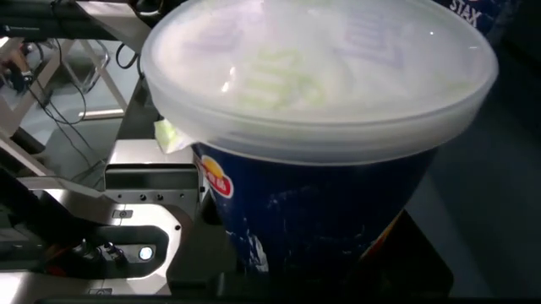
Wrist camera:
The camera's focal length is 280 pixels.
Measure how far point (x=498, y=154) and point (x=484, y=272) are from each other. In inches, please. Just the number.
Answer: 6.3
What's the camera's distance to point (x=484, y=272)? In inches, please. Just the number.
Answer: 10.0
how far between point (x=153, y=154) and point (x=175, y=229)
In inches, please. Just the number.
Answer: 5.2
